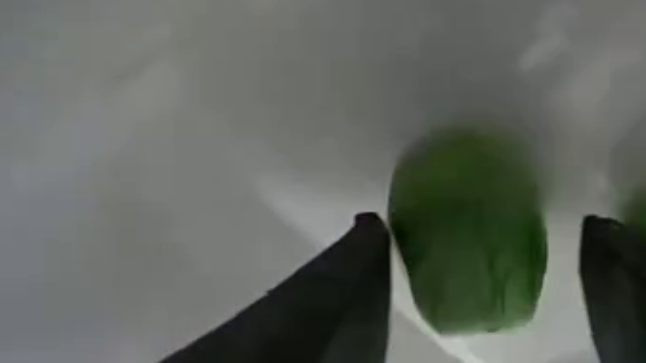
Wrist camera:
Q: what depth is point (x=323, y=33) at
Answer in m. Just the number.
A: 0.118
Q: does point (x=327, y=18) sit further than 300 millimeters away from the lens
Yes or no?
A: no
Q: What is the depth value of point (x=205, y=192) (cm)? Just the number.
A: 15.0
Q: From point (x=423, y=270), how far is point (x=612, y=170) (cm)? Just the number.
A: 4.3
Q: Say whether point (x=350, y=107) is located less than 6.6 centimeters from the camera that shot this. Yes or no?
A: no
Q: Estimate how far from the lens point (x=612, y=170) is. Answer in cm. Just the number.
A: 11.5
